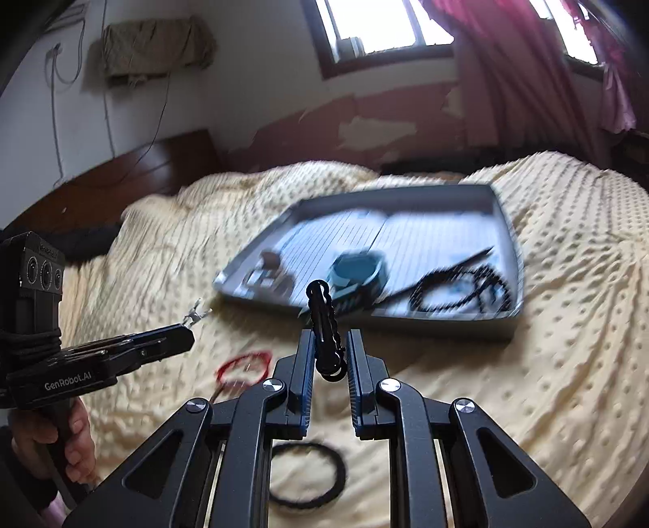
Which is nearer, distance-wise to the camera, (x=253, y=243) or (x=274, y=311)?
(x=274, y=311)

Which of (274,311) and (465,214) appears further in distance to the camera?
(465,214)

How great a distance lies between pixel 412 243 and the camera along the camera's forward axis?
290mm

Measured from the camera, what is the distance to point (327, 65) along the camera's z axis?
900 millimetres

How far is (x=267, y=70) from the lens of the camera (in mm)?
1012

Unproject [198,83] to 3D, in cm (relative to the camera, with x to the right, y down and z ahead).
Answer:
(-86.8, -129.2, 115.9)

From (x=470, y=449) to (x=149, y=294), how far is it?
16.42 inches

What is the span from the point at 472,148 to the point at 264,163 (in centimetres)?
114.5

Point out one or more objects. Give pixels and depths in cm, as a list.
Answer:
- black clip [325, 325]: 12.4 cm

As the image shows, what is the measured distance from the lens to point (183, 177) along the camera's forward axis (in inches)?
48.02

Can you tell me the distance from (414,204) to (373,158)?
0.875 meters

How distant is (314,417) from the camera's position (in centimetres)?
15.4

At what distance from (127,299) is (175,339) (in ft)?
0.925

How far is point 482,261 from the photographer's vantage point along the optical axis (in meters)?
0.225

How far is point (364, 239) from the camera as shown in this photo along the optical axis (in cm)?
33.2

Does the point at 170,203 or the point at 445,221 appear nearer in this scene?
the point at 445,221

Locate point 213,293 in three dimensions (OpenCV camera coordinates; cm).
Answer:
(-16.0, 2.7, 33.1)

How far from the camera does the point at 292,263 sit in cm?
34.1
